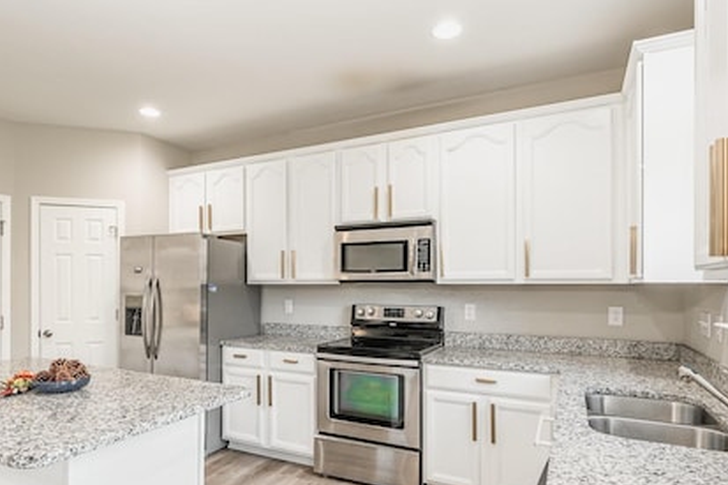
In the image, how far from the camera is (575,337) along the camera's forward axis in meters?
3.18

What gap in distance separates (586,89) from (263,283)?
267 cm

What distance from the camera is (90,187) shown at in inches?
158

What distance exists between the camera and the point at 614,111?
9.45ft

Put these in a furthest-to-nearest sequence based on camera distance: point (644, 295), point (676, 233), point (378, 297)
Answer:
point (378, 297) > point (644, 295) > point (676, 233)

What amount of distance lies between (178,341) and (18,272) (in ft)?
5.20

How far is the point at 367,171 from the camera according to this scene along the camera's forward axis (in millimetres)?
3503

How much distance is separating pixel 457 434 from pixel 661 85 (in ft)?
6.72

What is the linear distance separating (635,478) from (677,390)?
117 centimetres

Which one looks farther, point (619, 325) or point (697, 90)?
point (619, 325)

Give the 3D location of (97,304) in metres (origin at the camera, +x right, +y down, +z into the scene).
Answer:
(-2.34, 0.55, 3.94)

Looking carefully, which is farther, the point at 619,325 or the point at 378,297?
the point at 378,297

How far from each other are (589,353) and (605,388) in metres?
1.09

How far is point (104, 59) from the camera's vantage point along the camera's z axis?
2.88m

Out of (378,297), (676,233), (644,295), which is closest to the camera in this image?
(676,233)

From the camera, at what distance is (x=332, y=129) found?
4.16m

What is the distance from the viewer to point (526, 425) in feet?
8.81

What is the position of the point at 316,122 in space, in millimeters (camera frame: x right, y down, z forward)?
(-423, -985, 4088)

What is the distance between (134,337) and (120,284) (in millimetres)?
467

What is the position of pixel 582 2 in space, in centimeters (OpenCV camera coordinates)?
(103, -113, 251)

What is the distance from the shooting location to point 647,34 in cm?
283

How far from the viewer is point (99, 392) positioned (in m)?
1.90

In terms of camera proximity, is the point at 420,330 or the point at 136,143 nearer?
the point at 420,330
